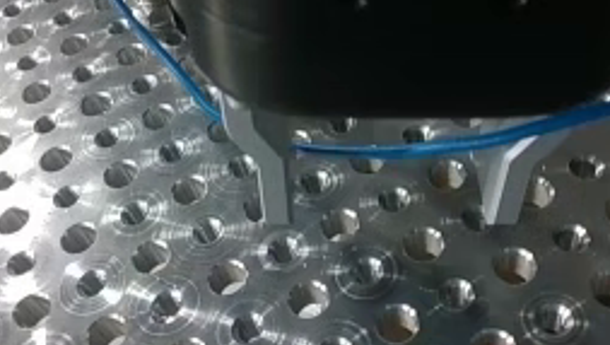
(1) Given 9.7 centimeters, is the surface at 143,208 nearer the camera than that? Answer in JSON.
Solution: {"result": false}
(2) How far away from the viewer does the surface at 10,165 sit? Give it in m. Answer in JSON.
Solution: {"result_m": 0.200}
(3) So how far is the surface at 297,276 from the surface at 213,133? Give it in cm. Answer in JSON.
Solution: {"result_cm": 5.2}
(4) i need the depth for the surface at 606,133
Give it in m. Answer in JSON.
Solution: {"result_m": 0.172}
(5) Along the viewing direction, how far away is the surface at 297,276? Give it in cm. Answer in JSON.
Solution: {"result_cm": 16.3}
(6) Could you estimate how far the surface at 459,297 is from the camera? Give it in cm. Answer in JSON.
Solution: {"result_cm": 15.4}
